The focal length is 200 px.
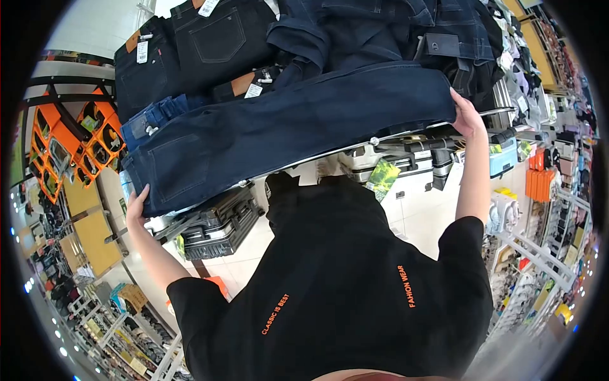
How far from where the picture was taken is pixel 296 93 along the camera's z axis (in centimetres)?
43.6

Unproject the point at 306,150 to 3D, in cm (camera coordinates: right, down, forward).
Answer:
(-0.6, -10.5, 51.4)

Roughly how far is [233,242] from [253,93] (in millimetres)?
715

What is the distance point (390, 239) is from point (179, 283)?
1.441 feet

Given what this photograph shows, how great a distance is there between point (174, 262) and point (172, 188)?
0.200 m

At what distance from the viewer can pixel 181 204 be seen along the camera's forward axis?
18.45 inches

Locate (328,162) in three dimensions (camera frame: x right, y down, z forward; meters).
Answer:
(0.125, -0.181, 1.288)

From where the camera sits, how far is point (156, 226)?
0.873 metres

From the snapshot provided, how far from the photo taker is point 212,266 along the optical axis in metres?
1.645

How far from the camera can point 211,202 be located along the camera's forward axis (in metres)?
1.120

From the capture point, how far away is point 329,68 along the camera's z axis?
39.4 centimetres

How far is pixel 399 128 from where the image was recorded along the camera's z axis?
464mm

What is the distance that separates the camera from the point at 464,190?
34.3cm

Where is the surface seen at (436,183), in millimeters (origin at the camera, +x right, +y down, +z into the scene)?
(610, -33, 792)

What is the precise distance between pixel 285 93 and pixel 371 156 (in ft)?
1.459

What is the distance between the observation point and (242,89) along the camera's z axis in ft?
1.700
